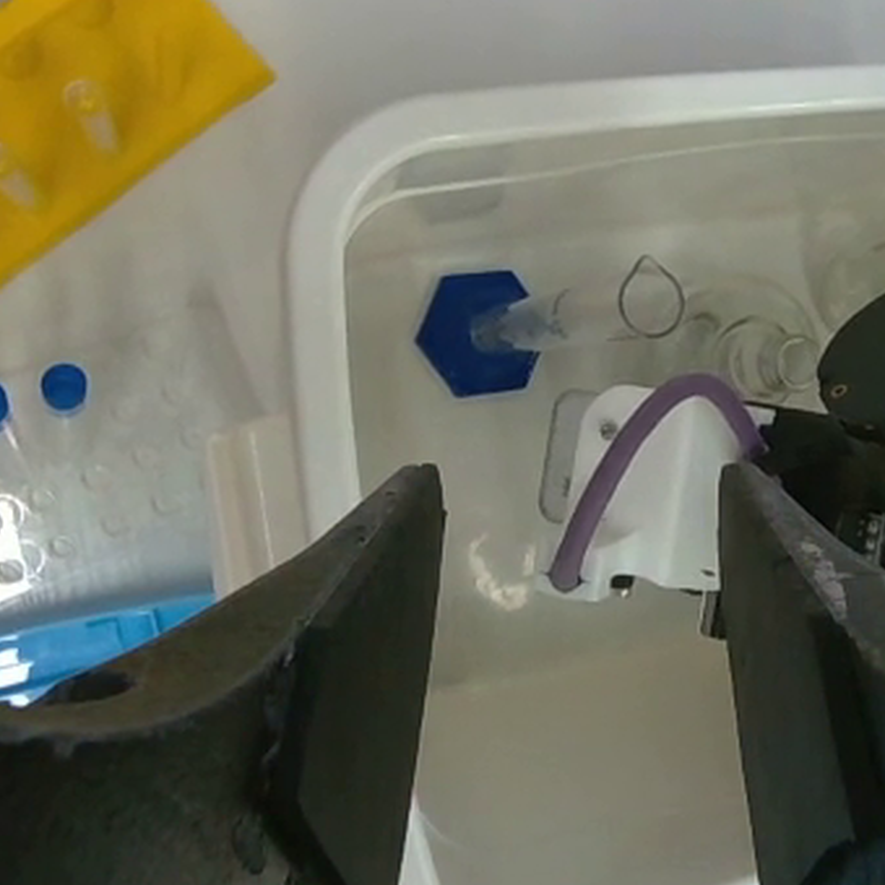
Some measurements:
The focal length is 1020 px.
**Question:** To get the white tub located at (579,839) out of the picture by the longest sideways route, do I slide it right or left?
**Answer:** left

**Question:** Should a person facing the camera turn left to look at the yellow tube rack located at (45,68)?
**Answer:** no

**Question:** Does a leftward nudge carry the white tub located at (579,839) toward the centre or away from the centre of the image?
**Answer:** toward the centre

